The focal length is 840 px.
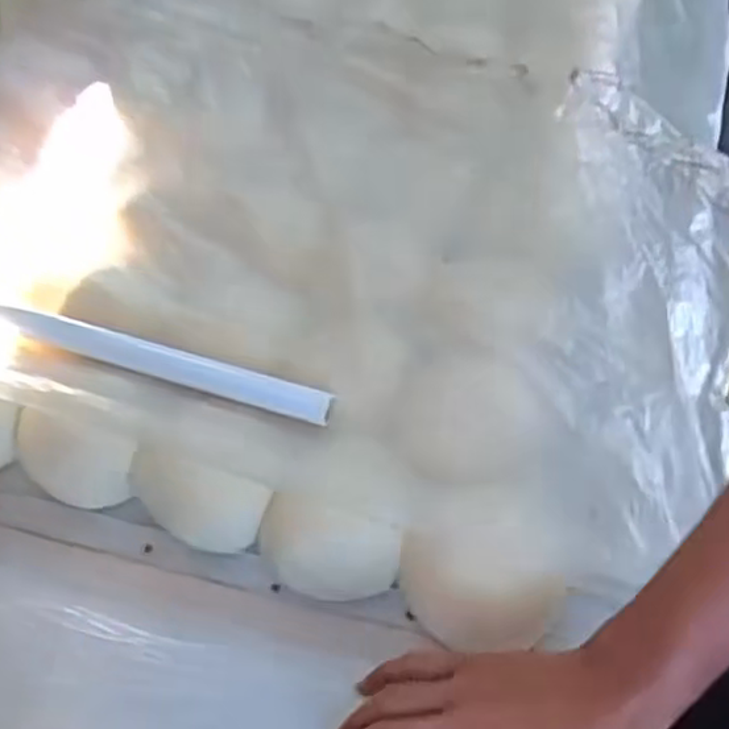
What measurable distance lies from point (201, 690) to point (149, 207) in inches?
13.94

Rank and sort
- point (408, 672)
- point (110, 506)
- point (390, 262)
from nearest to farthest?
point (408, 672)
point (110, 506)
point (390, 262)

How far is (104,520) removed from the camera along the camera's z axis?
0.571m

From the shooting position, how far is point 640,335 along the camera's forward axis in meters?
0.627

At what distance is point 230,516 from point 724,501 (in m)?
0.296

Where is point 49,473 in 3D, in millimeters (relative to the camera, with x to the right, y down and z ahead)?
(-213, 74, 568)

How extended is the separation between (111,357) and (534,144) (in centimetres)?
38.0

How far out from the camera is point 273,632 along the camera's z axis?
1.746ft

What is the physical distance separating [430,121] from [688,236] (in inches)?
9.67

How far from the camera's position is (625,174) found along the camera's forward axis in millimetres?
718

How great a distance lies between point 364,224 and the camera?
657 millimetres

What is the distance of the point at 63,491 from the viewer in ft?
1.870

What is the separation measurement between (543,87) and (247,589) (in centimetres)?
47.3

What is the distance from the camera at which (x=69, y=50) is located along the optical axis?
746mm

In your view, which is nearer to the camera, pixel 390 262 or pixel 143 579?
pixel 143 579

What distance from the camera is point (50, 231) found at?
640 millimetres

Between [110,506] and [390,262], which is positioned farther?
[390,262]

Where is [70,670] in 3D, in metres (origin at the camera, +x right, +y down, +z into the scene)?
(-0.184, 0.191, 0.519)

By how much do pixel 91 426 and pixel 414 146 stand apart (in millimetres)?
344

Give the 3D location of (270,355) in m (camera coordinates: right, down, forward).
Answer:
(-0.065, -0.006, 0.581)

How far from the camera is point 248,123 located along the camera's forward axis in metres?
0.698

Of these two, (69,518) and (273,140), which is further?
(273,140)

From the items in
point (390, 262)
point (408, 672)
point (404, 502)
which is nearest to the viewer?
point (408, 672)
